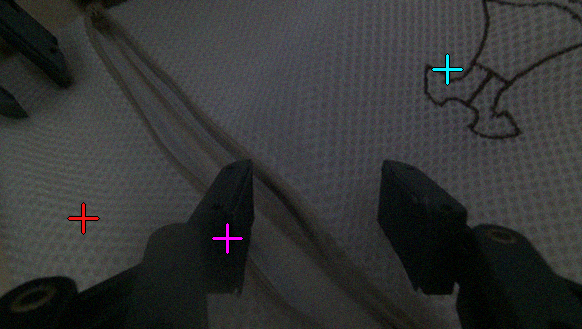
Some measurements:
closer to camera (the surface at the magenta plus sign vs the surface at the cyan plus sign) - The surface at the magenta plus sign.
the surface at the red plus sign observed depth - 4.9 in.
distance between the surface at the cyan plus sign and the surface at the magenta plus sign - 4.8 in.
